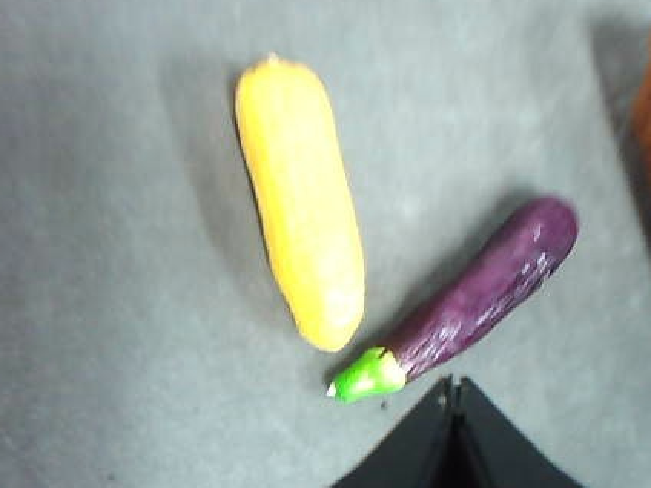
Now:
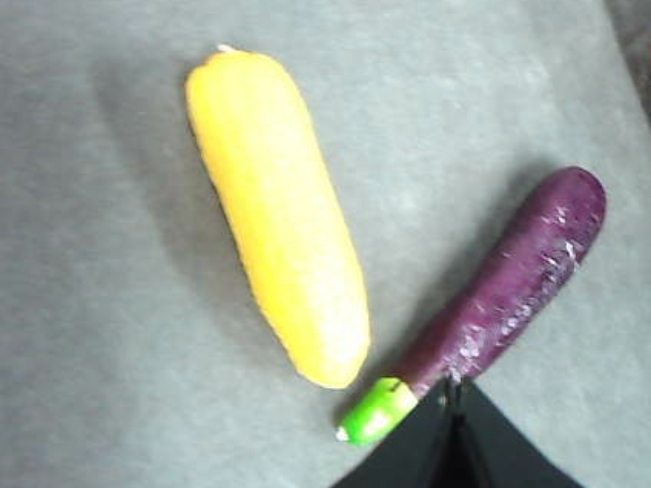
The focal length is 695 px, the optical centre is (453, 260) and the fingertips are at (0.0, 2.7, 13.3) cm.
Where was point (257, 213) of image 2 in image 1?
[282, 197]
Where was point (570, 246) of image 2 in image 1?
[542, 260]
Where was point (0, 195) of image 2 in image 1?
[74, 156]
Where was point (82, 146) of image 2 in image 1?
[144, 126]
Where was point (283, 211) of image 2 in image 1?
[305, 195]
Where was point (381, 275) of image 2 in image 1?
[379, 264]
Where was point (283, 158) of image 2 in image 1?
[310, 154]
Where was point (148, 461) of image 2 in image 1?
[166, 388]
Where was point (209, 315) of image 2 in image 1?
[231, 276]
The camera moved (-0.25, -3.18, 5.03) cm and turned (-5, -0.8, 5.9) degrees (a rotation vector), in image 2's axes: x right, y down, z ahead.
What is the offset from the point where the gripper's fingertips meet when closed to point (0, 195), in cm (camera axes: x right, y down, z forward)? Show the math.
In image 1: (74, 156)
Lens distortion: small
Without the rotation = (74, 156) rotated by (5, 0.8, -5.9) degrees = (69, 134)
Parallax in x = 69 - 0 = 69 px
Pixels from centre = 69 - 453 = -384 px
Depth = (focal length * move right - pixels from centre * move ahead) / parallax = (695 * (-0.25) - (-384) * 5.03) / 69 = (-173.75 - (-1931.52)) / 69 = 1757.77 / 69 = 25.5 cm
Right of the camera = (x - centre x) * depth / focal length = (0 - 453) * 25.5 / 695 = -16.6 cm
Down from the camera = (y - centre y) * depth / focal length = (195 - 260) * 25.5 / 695 = -2.4 cm
From the fingertips = (right, down, depth) - fingertips = (-16.6, -2.4, 25.5) - (0.0, 2.7, 13.3) = (-16.6, -5.1, 12.2) cm
Between the fingers? no
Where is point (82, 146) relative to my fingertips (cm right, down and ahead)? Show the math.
In image 1: (144, 126)
Lens distortion: small
Without the rotation = (144, 126) rotated by (5, 0.8, -5.9) degrees = (134, 96)
Parallax in x = 134 - 82 = 52 px
Pixels from centre = 134 - 453 = -319 px
Depth = (focal length * move right - pixels from centre * move ahead) / parallax = (695 * (-0.25) - (-319) * 5.03) / 52 = (-173.75 - (-1604.57)) / 52 = 1430.82 / 52 = 27.5 cm
Right of the camera = (x - centre x) * depth / focal length = (82 - 453) * 27.5 / 695 = -14.7 cm
Down from the camera = (y - centre y) * depth / focal length = (146 - 260) * 27.5 / 695 = -4.5 cm
From the fingertips = (right, down, depth) - fingertips = (-14.7, -4.5, 27.5) - (0.0, 2.7, 13.3) = (-14.7, -7.2, 14.2) cm
Between the fingers? no
